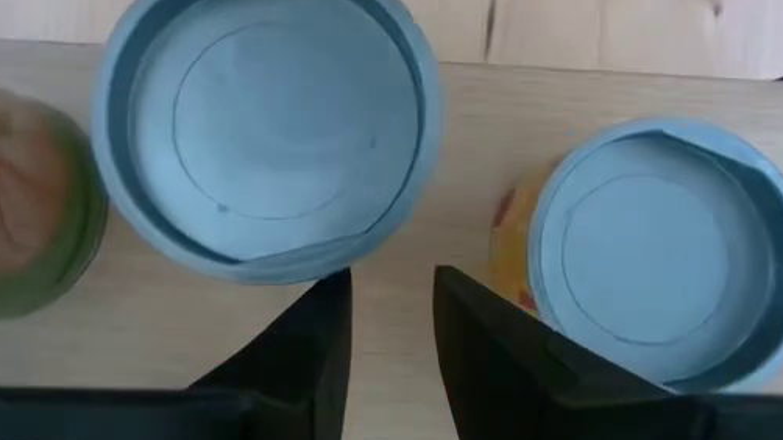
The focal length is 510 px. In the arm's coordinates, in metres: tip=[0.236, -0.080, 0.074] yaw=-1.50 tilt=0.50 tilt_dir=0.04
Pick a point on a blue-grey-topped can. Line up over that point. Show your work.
Blue-grey-topped can: at (267, 116)
Spot straight below the gripper: (376, 283)
Offset right in the image ≈ -0.025 m
Offset up in the image ≈ 0.033 m
Image right, in the arm's axes = (cos(yaw), sin(yaw)) = (cos(-1.50), sin(-1.50)) = (0.071, -0.997)
Image up, in the arm's axes = (-sin(yaw), cos(yaw)) = (0.997, 0.071)
Move = offset right * image right + offset up * image up = -0.025 * (0.071, -0.997) + 0.033 * (0.997, 0.071) = (0.031, 0.027) m
Target = tip + move = (0.236, -0.080) + (0.031, 0.027) = (0.267, -0.053) m
Length of the move = sqrt(0.031^2 + 0.027^2) = 0.041 m
Already lined up (within 0.02 m)? 0.041 >= 0.02, so no
